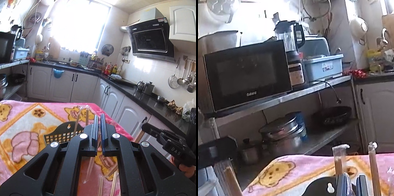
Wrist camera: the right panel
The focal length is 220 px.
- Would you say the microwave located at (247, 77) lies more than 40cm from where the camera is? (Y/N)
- Y.
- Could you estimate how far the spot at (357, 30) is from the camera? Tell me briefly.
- That's 192.7cm.
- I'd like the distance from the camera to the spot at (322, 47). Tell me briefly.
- The camera is 175.7cm from the spot at (322, 47).
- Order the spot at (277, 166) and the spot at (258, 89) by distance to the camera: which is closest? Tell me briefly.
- That's the spot at (277, 166).
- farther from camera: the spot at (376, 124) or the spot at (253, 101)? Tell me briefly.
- The spot at (376, 124).
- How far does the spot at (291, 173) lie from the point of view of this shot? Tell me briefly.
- Looks like 70.8cm.
